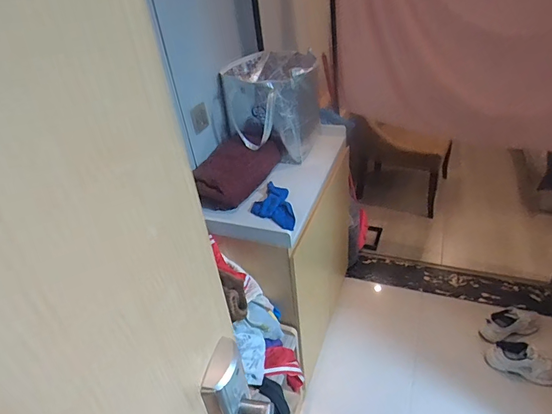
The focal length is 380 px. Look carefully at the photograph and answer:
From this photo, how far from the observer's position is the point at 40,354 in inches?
9.26

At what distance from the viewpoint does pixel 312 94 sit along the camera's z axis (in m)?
1.54

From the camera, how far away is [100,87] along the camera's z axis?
27.8cm

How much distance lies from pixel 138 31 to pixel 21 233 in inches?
7.54

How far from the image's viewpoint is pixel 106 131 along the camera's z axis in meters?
0.29

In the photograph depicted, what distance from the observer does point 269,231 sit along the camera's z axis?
117.3 cm

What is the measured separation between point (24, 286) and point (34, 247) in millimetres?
23

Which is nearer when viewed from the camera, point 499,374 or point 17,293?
point 17,293

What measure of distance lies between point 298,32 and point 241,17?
720 millimetres

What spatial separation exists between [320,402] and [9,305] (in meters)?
1.77

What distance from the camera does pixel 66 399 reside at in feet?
0.85

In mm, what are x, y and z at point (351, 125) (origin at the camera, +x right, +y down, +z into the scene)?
(554, -597, 2811)

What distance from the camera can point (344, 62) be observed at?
8.275 feet

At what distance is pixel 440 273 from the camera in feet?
7.74

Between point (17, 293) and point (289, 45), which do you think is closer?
point (17, 293)

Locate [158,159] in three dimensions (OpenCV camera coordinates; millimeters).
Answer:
(-110, -45, 360)

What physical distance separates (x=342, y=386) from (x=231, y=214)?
40.55 inches

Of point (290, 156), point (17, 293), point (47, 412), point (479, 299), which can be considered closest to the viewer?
point (17, 293)

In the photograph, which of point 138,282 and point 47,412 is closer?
point 47,412

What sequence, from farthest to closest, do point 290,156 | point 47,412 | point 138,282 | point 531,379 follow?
1. point 531,379
2. point 290,156
3. point 138,282
4. point 47,412

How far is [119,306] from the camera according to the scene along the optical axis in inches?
12.11

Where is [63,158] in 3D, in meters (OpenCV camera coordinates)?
(-0.139, -0.031, 0.250)

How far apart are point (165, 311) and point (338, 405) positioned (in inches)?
63.17
